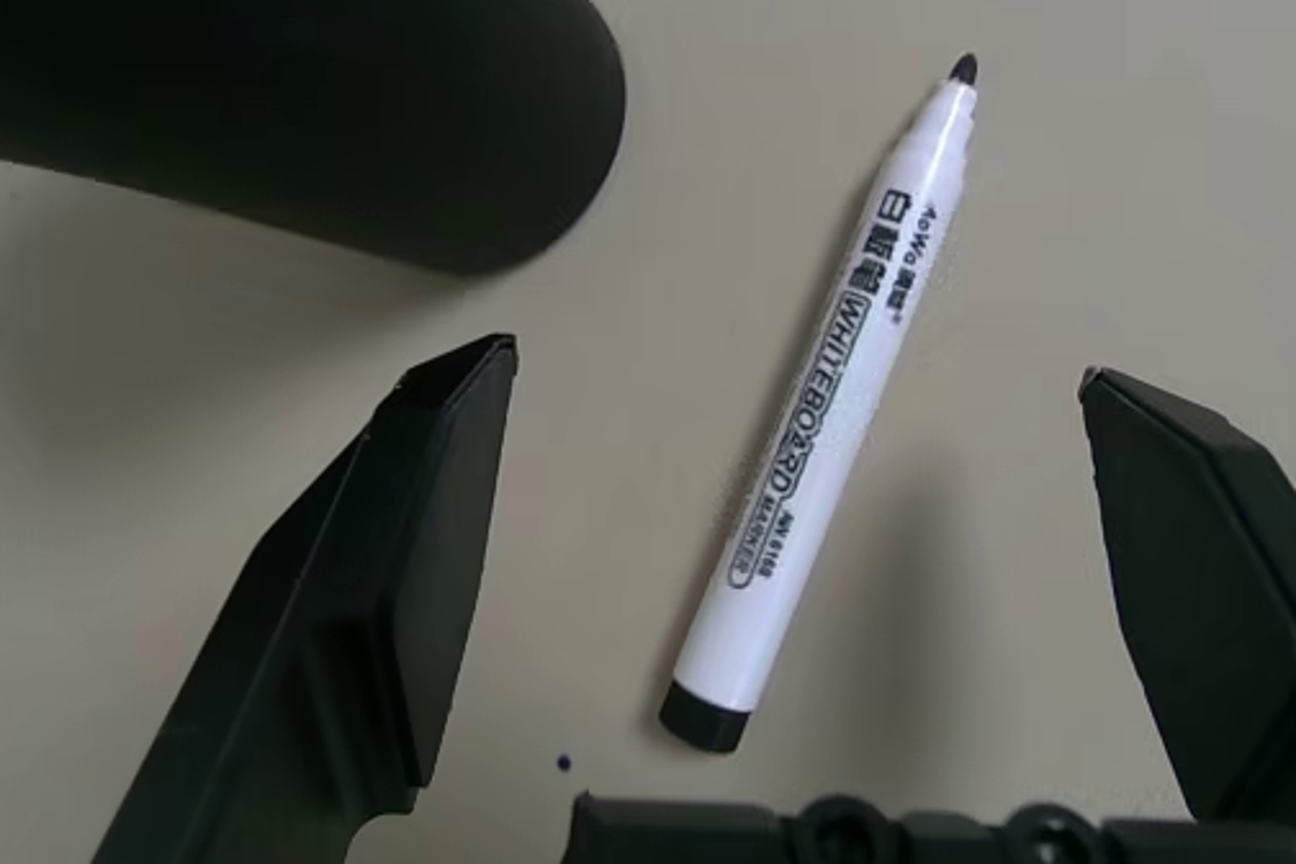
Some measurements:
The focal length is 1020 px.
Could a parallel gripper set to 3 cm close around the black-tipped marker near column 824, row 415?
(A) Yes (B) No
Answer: A
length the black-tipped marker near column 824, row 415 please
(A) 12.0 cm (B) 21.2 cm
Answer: A
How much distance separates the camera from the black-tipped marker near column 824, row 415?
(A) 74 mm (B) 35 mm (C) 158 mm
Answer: C
